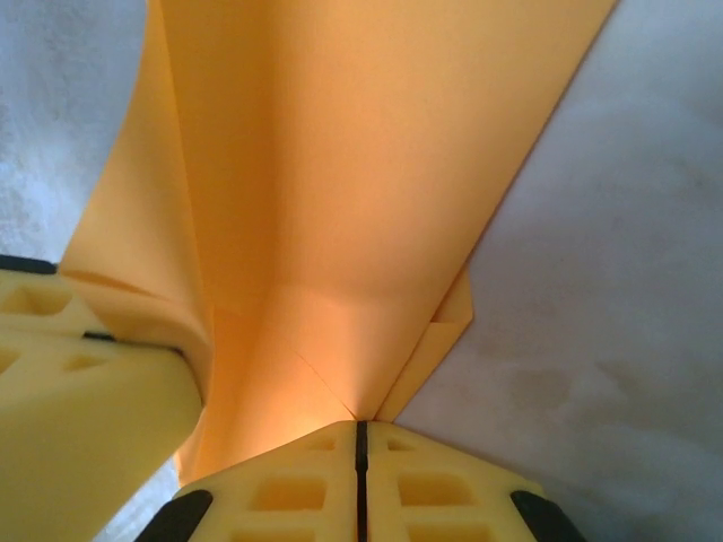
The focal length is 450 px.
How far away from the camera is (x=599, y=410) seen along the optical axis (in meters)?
0.061

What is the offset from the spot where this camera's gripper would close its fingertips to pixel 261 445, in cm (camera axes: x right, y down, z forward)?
(-2.7, 0.9, 2.1)

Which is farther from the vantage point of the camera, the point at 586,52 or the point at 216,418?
the point at 216,418

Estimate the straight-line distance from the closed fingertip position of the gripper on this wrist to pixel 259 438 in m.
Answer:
0.035

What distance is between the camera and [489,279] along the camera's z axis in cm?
6.7

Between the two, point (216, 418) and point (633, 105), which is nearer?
point (633, 105)

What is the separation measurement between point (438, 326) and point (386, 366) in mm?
14

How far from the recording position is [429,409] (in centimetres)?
8.1

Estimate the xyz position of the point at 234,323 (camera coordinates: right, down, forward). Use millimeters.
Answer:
(-30, 11, 104)

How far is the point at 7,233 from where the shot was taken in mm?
284

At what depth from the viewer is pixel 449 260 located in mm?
69

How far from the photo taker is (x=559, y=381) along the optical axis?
0.064 meters

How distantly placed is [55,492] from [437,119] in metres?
0.075

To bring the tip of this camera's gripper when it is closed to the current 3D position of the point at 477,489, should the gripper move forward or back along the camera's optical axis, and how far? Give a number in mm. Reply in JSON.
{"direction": "back", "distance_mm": 29}

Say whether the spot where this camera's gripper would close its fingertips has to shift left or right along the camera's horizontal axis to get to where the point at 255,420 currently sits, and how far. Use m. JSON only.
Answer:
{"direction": "left", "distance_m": 0.028}

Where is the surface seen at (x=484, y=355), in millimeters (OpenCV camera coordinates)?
(20, 13, 71)

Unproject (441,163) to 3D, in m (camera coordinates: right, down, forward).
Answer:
(0.012, -0.017, 0.065)

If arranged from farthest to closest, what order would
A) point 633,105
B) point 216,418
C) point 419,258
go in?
1. point 216,418
2. point 419,258
3. point 633,105

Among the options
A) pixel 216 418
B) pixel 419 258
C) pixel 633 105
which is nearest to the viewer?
pixel 633 105

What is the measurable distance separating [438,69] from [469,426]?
0.188 feet

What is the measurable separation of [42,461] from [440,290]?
61mm

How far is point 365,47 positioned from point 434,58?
12 millimetres

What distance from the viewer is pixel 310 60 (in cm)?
7.3

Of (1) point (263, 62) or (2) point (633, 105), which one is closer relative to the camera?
(2) point (633, 105)

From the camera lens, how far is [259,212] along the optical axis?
8.9 centimetres

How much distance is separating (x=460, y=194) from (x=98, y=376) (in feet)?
0.193

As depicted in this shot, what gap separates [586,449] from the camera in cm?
6.3
